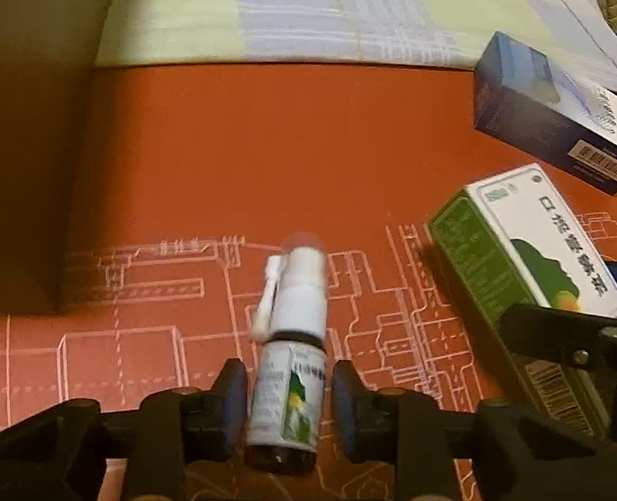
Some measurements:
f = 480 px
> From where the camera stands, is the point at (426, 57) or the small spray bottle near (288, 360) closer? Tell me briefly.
Going with the small spray bottle near (288, 360).
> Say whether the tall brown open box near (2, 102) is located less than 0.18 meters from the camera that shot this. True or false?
True.
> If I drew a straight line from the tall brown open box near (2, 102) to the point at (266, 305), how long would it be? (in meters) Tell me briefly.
Best guess: 0.114 meters.
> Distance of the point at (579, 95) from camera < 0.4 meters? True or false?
True.
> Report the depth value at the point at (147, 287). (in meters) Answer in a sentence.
I'd say 0.183 meters.
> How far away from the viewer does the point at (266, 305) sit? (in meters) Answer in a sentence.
The point at (266, 305) sits about 0.176 meters away.
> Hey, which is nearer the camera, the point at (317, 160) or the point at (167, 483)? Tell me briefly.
The point at (167, 483), I think.
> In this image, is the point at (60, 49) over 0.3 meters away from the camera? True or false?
False.
